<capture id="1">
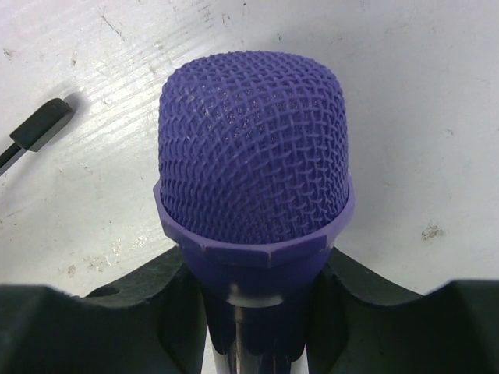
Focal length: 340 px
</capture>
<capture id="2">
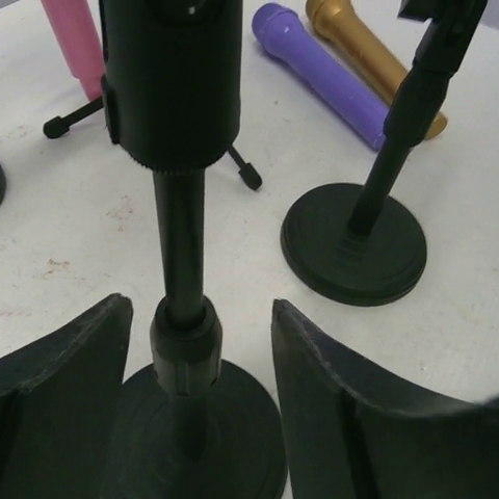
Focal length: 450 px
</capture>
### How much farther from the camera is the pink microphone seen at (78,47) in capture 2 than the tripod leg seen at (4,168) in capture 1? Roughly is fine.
0.23 m

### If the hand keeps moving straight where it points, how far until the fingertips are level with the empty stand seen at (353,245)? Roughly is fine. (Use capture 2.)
about 0.14 m

